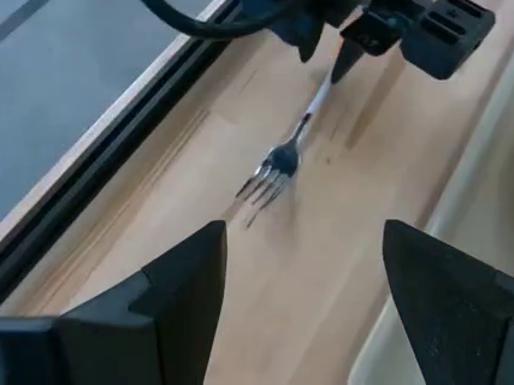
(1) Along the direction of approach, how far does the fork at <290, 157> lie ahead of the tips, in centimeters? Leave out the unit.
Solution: 18.7
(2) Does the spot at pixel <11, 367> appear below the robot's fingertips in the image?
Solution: yes
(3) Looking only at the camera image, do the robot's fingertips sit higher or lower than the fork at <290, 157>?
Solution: lower
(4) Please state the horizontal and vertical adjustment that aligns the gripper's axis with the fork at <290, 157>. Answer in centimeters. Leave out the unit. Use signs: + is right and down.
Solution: [0.1, 3.5]
